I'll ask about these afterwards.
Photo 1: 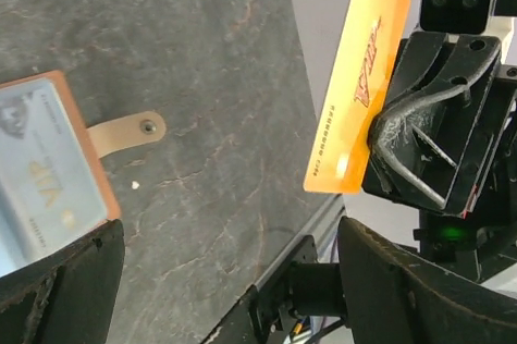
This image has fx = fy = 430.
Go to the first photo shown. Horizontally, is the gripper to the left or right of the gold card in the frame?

left

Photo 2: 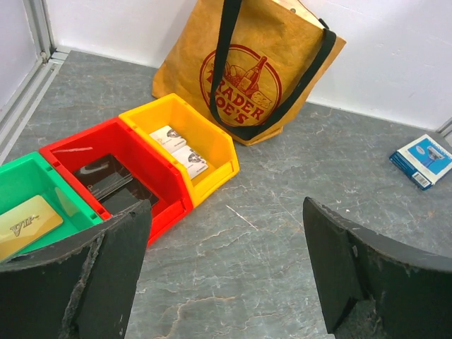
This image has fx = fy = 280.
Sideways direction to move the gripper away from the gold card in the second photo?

right

